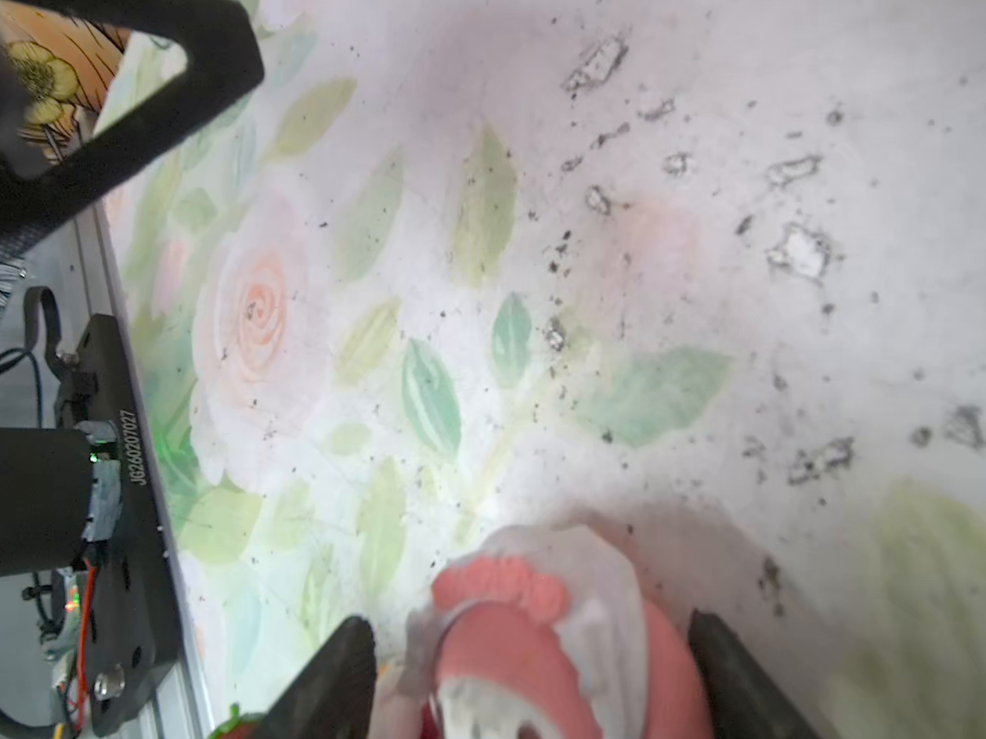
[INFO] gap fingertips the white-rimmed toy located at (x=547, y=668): 1.5 cm
